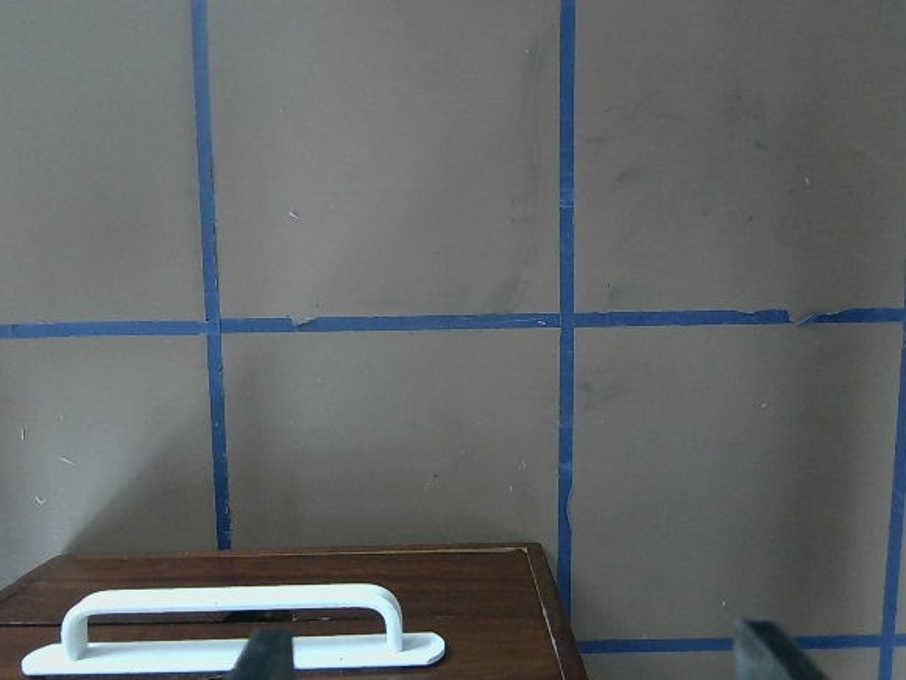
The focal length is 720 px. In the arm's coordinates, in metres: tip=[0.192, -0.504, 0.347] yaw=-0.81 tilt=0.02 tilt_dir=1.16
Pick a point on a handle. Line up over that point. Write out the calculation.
Handle: at (234, 599)
Going straight down, the gripper lands at: (479, 421)
Error right in the image ~ -0.125 m
Error up in the image ~ -0.063 m
Image right, in the arm's axes = (cos(yaw), sin(yaw)) = (cos(-0.81), sin(-0.81)) = (0.689, -0.724)
Image up, in the arm's axes = (-sin(yaw), cos(yaw)) = (0.724, 0.689)
Move = error right * image right + error up * image up = -0.125 * (0.689, -0.724) + (-0.063) * (0.724, 0.689) = (-0.132, 0.047) m
Target = tip + move = (0.192, -0.504) + (-0.132, 0.047) = (0.060, -0.457) m
Length of the move = sqrt((-0.132)**2 + 0.047**2) = 0.140 m
Lined up before the move (within 0.02 m)? 0.140 >= 0.02, so no
